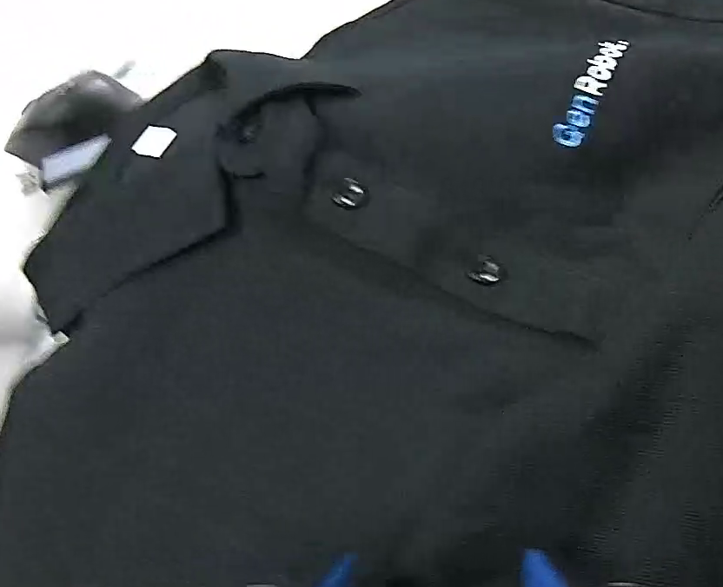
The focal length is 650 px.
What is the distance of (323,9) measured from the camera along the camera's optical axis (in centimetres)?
33.9

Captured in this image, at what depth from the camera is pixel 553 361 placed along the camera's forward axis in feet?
0.567

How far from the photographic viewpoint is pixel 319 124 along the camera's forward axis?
0.228 meters

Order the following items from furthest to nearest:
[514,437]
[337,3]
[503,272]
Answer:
[337,3]
[503,272]
[514,437]

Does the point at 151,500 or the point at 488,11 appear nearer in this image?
the point at 151,500

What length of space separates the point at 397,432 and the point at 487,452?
26 mm

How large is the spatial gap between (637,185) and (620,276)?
0.041 metres

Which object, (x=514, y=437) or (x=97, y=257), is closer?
(x=514, y=437)

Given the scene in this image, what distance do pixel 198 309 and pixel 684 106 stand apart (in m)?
0.188

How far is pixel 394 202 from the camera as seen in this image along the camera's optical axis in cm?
21.4

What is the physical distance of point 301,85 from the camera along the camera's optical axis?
0.775 feet

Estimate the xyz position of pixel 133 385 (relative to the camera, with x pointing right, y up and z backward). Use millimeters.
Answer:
(-76, -28, -206)

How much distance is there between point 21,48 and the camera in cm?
41.7

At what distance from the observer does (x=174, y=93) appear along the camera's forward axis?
0.277m

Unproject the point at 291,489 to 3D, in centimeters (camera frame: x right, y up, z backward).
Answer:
(-2.0, -5.4, -17.4)

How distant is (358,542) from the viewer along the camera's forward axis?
16.2 centimetres

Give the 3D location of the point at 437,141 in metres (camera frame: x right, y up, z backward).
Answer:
(0.025, 0.053, -0.222)

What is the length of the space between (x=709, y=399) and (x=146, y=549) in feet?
0.542

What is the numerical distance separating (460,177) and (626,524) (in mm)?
124

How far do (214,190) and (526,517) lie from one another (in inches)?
5.82

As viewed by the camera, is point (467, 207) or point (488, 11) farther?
point (488, 11)

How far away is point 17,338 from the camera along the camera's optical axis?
26.1 cm

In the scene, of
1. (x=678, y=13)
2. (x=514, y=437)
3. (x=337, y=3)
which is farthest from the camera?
(x=337, y=3)
